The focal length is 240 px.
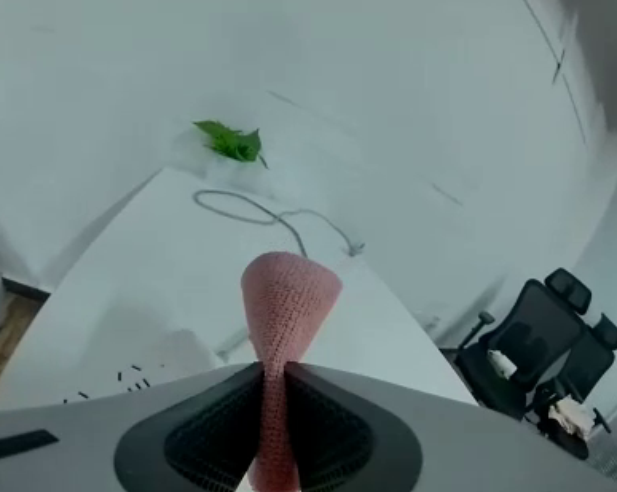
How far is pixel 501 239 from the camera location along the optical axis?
53.29 inches

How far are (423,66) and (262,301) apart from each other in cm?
97.8

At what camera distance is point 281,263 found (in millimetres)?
133

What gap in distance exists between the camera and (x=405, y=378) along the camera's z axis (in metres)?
0.328

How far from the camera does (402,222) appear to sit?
102.5 cm

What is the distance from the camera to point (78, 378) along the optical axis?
123 mm

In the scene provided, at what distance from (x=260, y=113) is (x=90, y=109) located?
509 millimetres

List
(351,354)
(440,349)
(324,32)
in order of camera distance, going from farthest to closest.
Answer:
(440,349)
(324,32)
(351,354)

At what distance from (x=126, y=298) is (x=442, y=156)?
3.648 feet

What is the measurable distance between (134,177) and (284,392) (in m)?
0.787

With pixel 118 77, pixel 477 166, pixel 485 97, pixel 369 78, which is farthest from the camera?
pixel 477 166

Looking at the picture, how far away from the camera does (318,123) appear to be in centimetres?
71.3

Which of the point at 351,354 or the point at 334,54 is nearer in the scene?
the point at 351,354

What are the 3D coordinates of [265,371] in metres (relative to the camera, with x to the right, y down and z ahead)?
(-0.018, 0.055, 0.097)

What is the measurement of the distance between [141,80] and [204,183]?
1.162 ft

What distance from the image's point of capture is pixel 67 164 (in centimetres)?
51.6

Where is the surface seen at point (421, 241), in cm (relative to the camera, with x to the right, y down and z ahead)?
(54.7, -2.3, 112.2)

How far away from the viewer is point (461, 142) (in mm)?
904

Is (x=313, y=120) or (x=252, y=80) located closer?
(x=252, y=80)

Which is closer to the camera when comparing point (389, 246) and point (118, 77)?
point (118, 77)

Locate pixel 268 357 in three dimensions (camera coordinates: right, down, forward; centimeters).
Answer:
(-1.7, 5.0, 10.1)

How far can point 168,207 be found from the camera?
16.60 inches

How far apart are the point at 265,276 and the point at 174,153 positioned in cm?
68.6
